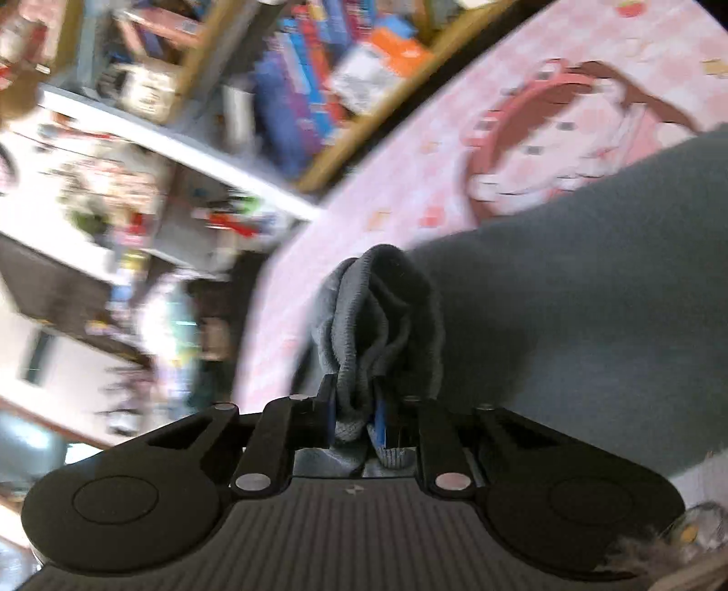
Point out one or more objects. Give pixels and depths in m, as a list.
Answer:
- garment (569, 296): 0.140 m

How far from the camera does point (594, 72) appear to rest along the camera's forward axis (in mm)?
156

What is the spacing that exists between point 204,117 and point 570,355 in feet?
1.93

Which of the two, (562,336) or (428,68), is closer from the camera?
(562,336)

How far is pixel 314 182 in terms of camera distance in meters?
0.54

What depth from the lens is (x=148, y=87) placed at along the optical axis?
0.38 metres

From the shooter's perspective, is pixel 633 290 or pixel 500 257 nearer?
pixel 633 290

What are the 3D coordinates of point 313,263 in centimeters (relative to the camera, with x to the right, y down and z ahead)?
(-4.6, -4.7, 41.1)

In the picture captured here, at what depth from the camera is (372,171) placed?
1.204ft

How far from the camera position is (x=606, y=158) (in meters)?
0.15

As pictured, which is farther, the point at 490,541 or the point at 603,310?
the point at 603,310

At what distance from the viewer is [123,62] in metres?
0.33

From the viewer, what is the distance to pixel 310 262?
0.42 m

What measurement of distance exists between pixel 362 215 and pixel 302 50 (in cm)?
31.1

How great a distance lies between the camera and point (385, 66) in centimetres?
38.8

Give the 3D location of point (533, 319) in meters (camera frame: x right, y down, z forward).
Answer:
(0.088, 0.008, 0.148)

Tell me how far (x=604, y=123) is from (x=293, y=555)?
0.830ft

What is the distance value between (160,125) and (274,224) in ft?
0.94
